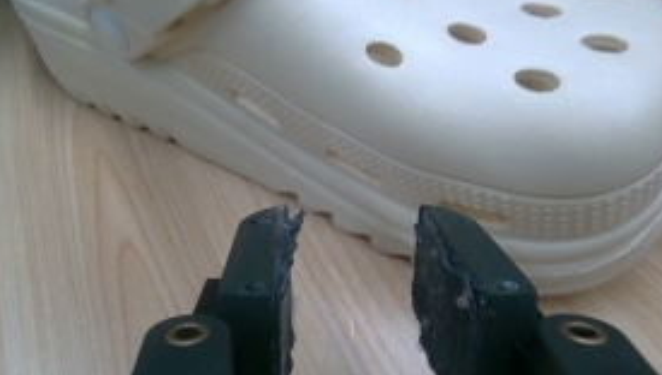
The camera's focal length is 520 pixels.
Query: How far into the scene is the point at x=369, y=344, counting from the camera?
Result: Roughly 6.0 inches from the viewpoint.
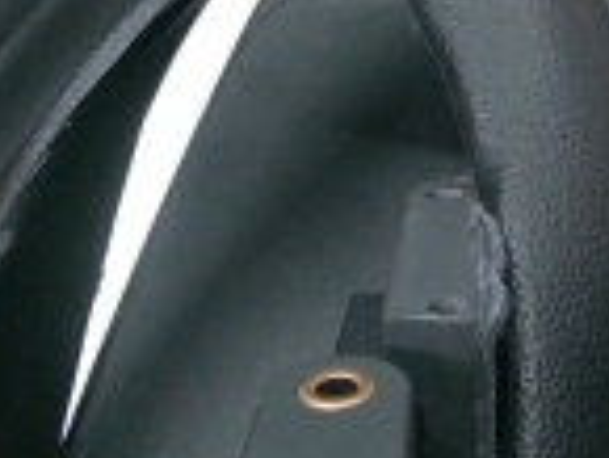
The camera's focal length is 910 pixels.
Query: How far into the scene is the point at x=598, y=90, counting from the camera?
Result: Roughly 3.5 inches from the viewpoint.
